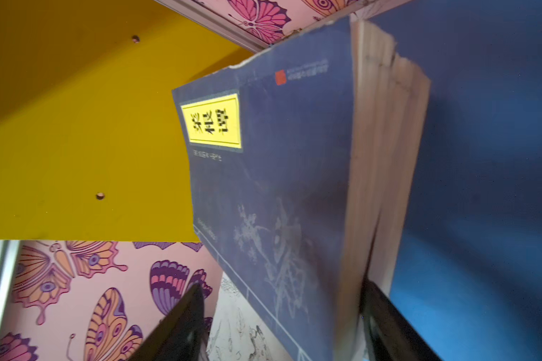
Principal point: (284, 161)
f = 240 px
> Along the camera axes (x right, y down, z forward), how far is the yellow label from the camera in each direction? Give signed values in cm.
[-4.4, -2.6, 15.4]
> What is the vector from the point where the gripper's fingertips close together to the top book? Camera axes: x right, y down, z forward. Unit: cm.
[0.9, -6.3, -0.7]
